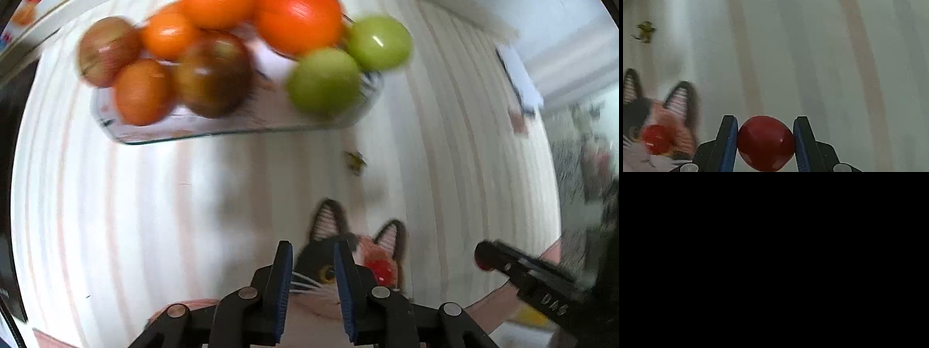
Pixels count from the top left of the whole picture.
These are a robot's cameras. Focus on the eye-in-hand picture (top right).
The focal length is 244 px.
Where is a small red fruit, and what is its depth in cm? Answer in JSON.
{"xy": [766, 143], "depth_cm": 11.1}
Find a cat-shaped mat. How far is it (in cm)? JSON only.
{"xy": [636, 132], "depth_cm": 20.4}
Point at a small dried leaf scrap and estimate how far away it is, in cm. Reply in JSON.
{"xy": [644, 31], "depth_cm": 21.1}
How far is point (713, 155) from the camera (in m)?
0.088
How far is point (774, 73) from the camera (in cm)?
17.7
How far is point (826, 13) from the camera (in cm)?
17.2
